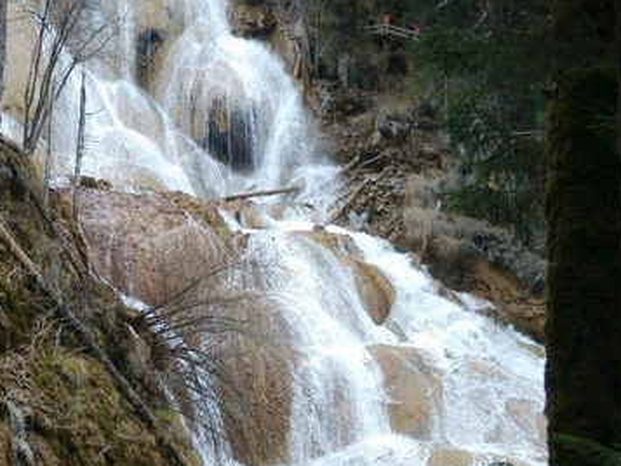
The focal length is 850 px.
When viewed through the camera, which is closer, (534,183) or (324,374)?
(534,183)

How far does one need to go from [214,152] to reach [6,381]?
1991cm

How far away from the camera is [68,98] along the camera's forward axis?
78.0 ft

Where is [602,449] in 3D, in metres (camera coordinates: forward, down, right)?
(4.38, 1.06, 1.43)

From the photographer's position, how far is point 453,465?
40.8ft

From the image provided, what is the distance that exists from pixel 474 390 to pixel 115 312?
781 cm

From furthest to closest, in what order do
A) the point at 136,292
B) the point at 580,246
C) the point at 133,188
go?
the point at 133,188
the point at 136,292
the point at 580,246

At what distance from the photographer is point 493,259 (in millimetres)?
23856

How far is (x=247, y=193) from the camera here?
81.9 feet

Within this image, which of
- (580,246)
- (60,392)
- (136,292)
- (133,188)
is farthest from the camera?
(133,188)

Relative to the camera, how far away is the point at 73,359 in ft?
27.2

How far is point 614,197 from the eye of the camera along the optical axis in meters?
6.11

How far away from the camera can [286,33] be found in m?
33.2

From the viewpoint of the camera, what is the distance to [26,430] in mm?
7043

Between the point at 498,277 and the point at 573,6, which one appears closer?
the point at 573,6

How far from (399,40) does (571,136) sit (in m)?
29.3

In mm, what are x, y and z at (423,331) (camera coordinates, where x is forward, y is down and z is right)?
(18870, 2121, 2429)

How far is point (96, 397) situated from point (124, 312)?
239 centimetres

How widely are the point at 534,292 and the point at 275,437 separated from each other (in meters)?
11.6

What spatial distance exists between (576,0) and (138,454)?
5527 millimetres

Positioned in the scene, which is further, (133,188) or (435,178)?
(435,178)

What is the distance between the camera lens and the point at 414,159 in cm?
2841

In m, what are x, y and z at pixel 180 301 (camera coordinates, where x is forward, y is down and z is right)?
(11.72, 0.95, -1.80)
